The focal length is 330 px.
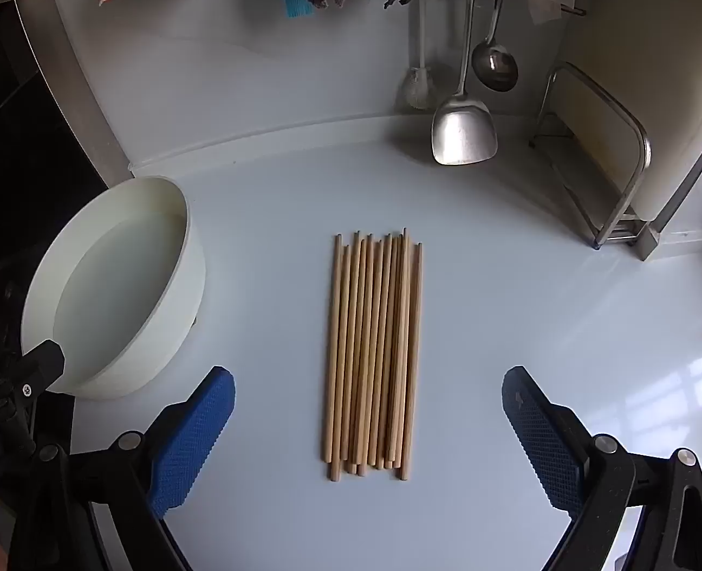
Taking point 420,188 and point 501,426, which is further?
point 420,188

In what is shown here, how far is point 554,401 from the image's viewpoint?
9.81 inches

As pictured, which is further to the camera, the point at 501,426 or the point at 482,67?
the point at 482,67

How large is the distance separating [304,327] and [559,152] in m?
0.430

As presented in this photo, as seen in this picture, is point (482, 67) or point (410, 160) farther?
point (410, 160)

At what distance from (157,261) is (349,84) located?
336 millimetres

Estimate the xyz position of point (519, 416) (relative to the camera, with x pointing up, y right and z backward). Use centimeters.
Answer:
(-4.1, 5.2, -8.9)

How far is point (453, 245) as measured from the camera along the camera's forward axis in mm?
351

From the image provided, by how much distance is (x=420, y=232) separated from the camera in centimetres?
36.4

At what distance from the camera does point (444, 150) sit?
1.286 ft

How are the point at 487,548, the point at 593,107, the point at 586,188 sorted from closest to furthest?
1. the point at 487,548
2. the point at 593,107
3. the point at 586,188

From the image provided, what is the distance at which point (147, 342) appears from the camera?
24.7 centimetres

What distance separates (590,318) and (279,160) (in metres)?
0.455

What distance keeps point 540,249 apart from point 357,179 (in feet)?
0.804

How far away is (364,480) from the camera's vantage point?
0.236 m

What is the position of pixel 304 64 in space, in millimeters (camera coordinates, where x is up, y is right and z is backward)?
(288, -65, -365)

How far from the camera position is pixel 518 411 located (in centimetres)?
9.0

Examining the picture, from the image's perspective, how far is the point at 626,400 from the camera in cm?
23.3

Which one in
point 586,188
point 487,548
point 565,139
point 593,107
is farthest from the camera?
point 565,139

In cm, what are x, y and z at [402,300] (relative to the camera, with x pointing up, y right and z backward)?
(-1.4, 4.8, -30.9)

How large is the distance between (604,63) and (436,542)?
53.5 centimetres

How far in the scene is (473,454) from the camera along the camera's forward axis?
237 millimetres

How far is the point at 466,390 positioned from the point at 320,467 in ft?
0.458
